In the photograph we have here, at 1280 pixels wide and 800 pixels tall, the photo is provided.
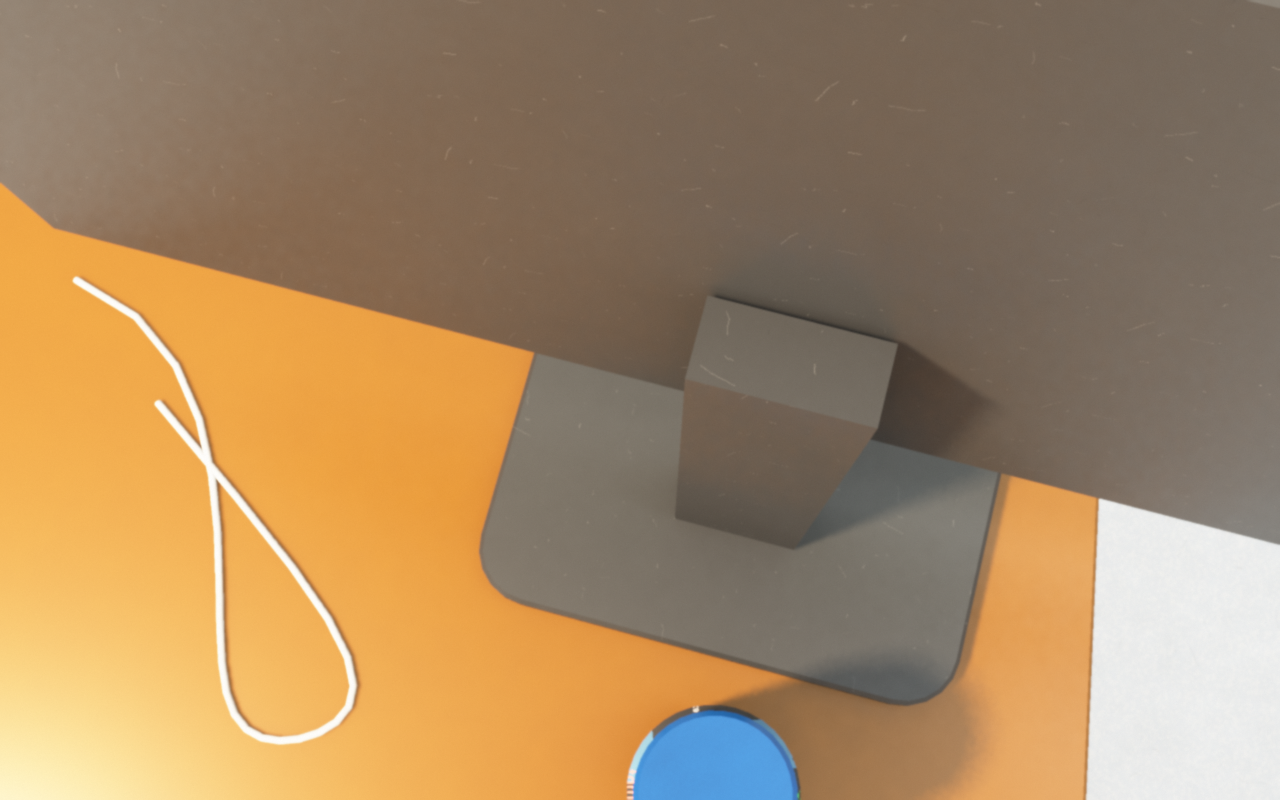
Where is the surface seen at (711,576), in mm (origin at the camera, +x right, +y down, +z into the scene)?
(32, 79, 688)

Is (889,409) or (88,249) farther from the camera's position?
(88,249)

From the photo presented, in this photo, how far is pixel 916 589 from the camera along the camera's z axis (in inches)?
26.99

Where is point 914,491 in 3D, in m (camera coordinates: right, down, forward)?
(0.124, 0.041, 0.695)

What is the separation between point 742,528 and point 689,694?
80 millimetres

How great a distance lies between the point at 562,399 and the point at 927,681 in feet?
0.674

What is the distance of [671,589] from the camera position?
68.7 cm

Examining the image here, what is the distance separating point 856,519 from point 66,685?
0.361m

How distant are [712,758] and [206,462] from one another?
0.284m

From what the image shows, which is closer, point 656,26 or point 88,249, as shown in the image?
point 656,26

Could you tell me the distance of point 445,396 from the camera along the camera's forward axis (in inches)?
28.25

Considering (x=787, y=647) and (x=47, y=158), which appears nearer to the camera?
(x=47, y=158)

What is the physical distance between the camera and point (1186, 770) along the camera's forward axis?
1554 millimetres

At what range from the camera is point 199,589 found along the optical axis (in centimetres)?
69.9

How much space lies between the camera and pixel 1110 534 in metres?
1.607

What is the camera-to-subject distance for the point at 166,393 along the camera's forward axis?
72.0 cm

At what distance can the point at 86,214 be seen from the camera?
1.792 feet
